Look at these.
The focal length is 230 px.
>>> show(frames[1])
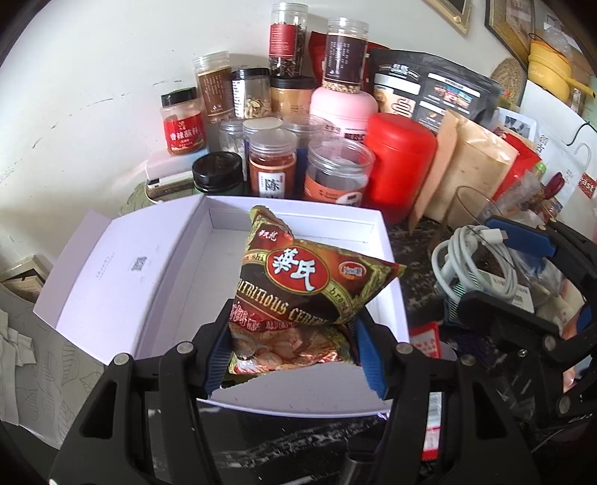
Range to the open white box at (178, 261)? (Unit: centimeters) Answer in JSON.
{"estimate_cm": 21.8}
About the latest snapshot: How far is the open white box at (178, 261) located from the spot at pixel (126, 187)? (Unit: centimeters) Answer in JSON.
{"estimate_cm": 31.1}
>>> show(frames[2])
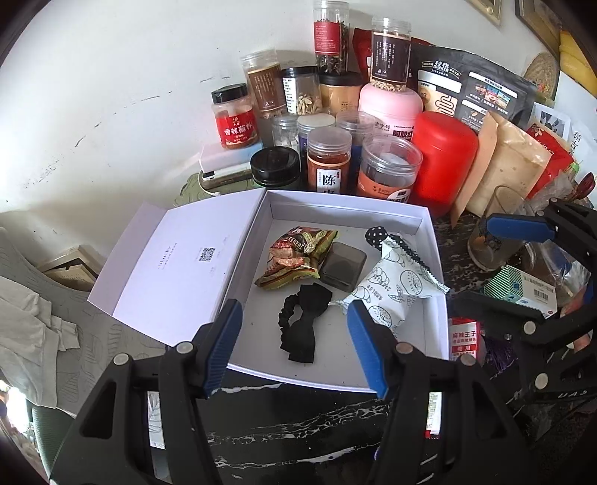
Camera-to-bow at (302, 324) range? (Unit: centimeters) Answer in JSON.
{"estimate_cm": 23.3}
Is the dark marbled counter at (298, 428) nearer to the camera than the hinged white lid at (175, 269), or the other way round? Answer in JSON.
{"estimate": "dark marbled counter"}
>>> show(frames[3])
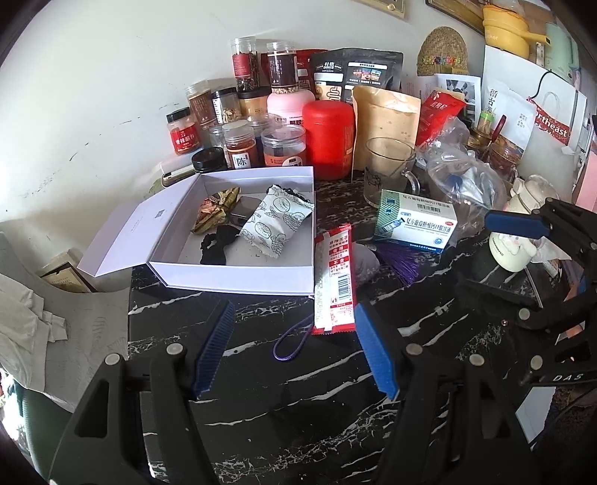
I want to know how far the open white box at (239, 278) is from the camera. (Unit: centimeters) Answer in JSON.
{"estimate_cm": 27.5}
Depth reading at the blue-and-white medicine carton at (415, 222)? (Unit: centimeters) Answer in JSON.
{"estimate_cm": 29.8}
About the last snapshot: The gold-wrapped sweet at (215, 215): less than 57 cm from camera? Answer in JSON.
{"estimate": true}
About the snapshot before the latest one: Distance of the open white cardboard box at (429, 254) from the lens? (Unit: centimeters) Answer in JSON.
{"estimate_cm": 25.3}
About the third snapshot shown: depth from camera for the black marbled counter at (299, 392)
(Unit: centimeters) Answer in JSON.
{"estimate_cm": 20.9}
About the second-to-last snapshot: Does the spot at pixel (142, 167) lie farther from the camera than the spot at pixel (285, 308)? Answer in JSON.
{"estimate": true}
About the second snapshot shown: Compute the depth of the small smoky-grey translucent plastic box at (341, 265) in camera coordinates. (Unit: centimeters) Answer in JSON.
{"estimate_cm": 25.5}
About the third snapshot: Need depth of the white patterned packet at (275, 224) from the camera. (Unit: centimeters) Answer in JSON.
{"estimate_cm": 31.6}
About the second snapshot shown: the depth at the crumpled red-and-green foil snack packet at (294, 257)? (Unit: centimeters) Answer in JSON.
{"estimate_cm": 25.7}
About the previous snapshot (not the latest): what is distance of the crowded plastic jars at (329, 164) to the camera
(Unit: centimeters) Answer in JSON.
{"estimate_cm": 28.6}
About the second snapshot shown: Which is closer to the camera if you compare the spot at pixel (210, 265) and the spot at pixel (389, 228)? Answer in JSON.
{"estimate": "spot at pixel (210, 265)"}
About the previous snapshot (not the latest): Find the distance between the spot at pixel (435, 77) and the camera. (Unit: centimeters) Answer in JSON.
{"estimate_cm": 26.1}
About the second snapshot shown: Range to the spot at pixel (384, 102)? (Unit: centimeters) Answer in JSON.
{"estimate_cm": 27.9}
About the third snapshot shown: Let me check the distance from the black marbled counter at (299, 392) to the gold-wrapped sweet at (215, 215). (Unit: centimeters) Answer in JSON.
{"estimate_cm": 29.1}
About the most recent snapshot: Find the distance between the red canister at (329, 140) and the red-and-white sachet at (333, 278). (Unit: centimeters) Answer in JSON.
{"estimate_cm": 26.8}
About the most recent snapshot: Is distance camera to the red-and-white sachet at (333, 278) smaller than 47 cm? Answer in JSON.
{"estimate": true}
